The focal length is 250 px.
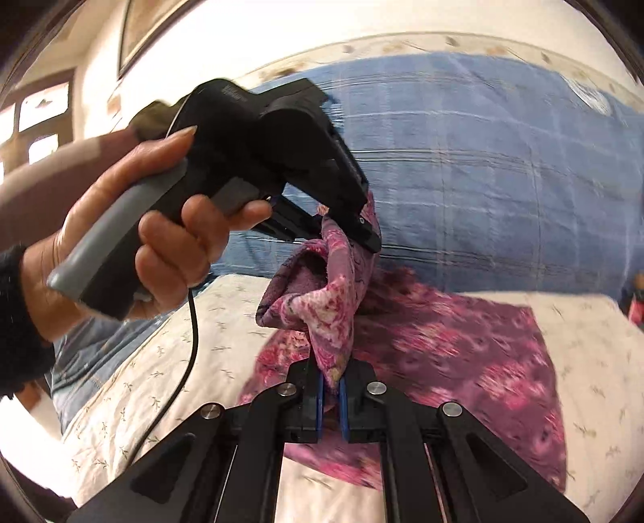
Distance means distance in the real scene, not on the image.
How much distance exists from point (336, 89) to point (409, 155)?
6.93 inches

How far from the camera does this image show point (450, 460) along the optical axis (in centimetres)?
4.9

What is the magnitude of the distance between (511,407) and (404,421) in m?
0.19

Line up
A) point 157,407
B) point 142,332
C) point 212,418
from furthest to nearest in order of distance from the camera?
point 142,332 > point 157,407 > point 212,418

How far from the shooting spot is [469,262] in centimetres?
31.8

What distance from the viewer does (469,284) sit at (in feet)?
1.06

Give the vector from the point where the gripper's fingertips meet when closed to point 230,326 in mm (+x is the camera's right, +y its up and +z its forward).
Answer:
(-142, -43, 210)

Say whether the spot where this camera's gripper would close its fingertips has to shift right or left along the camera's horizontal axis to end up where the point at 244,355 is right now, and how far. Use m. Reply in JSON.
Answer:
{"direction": "left", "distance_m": 0.101}

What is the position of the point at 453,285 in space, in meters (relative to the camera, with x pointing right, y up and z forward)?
(0.190, -0.019, 0.335)

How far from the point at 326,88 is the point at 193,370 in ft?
1.58

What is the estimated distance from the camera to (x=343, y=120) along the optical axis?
347 mm

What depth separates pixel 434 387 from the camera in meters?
0.20

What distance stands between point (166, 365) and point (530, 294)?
1.785 feet

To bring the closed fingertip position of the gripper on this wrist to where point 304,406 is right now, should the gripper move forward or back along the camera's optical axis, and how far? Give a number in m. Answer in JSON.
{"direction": "back", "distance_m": 0.052}

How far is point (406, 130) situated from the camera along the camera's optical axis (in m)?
0.32

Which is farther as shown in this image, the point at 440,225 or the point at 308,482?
the point at 440,225

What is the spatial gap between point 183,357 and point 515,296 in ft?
1.60

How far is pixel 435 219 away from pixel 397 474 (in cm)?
34.1

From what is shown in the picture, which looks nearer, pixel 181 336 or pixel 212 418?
pixel 212 418

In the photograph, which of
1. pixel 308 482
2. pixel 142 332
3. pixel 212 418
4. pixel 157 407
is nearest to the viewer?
pixel 212 418

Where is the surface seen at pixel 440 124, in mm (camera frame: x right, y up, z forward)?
(172, 222, 293)

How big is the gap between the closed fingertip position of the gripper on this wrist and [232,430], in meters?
0.07

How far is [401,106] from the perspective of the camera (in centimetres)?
30.7

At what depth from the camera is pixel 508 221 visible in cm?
28.2

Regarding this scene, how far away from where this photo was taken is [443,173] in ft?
1.02

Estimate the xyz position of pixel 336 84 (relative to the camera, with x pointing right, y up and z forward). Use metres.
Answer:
(0.019, 0.323, 0.333)

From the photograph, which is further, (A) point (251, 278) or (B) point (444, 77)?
(A) point (251, 278)
